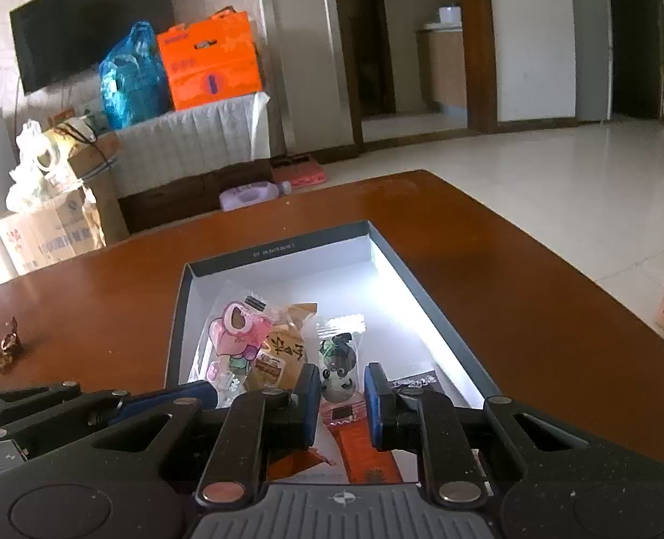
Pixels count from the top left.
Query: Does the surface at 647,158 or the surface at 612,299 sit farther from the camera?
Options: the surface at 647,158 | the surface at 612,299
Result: the surface at 647,158
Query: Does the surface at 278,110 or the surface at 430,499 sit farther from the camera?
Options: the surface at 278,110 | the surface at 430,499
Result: the surface at 278,110
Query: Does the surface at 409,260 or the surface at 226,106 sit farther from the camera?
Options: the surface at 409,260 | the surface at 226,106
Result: the surface at 226,106
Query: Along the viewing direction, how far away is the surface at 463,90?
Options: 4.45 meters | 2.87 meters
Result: 2.87 meters
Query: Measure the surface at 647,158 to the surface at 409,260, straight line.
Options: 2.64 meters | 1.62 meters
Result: 2.64 meters
